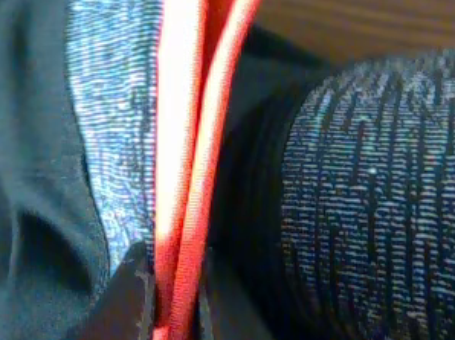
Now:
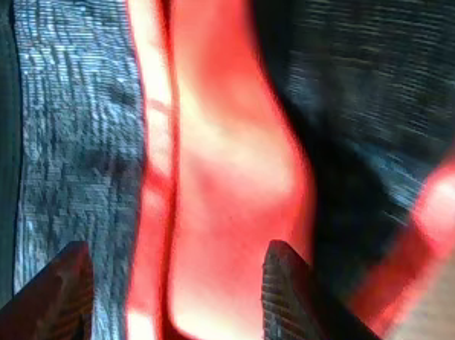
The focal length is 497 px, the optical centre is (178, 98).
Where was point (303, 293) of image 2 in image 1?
on the gripper
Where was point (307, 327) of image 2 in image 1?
on the gripper
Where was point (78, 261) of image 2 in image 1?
on the gripper
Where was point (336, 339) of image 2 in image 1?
on the gripper
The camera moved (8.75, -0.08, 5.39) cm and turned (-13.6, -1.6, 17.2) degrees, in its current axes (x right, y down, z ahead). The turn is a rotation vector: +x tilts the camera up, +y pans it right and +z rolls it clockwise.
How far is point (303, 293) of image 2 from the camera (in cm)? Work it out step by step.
Match in image 1: it moves with the camera, so can't triangulate
Estimated depth: about 7.2 cm
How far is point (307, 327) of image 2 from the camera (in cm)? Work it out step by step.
Match in image 1: it moves with the camera, so can't triangulate
Estimated depth: about 6.4 cm
